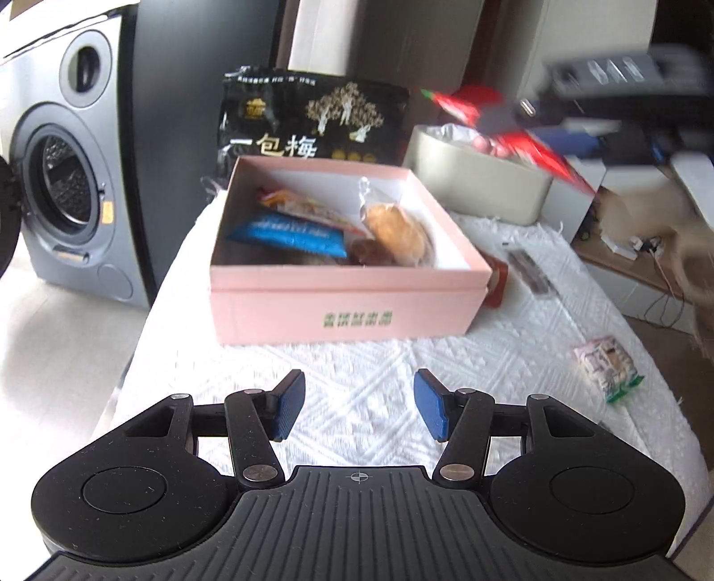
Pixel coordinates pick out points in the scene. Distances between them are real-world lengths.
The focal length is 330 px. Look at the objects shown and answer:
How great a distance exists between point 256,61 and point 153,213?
1.436 ft

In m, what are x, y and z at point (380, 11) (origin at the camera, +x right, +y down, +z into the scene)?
(0.054, -0.680, 0.585)

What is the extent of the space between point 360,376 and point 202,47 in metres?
0.611

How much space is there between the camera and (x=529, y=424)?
0.077m

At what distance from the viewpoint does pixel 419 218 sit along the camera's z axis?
34.4cm

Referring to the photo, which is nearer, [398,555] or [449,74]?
[398,555]

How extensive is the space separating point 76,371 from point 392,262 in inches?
37.17

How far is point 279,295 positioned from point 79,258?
94.5cm

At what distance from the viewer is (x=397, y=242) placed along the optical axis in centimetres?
29.5

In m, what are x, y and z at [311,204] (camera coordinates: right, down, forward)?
(-0.041, -0.081, 0.289)

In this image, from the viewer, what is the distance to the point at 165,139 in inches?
21.92

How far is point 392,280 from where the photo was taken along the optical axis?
214 millimetres

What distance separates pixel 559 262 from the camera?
426 millimetres

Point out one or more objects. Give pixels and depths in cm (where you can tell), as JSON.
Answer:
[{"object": "white textured cloth", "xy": [357, 402], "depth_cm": 20.9}, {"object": "washing machine", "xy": [67, 179]}, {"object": "large black bag", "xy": [313, 121], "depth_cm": 37.6}, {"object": "pink box", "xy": [344, 309], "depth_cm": 22.0}, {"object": "small pale packet", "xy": [609, 364], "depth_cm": 25.1}, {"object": "blue packet", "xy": [290, 235], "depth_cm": 24.2}]

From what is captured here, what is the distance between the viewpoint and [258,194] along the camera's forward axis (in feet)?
0.963

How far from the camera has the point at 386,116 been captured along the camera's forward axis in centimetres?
38.4

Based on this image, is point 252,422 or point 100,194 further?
point 100,194

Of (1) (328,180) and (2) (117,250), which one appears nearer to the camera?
(1) (328,180)
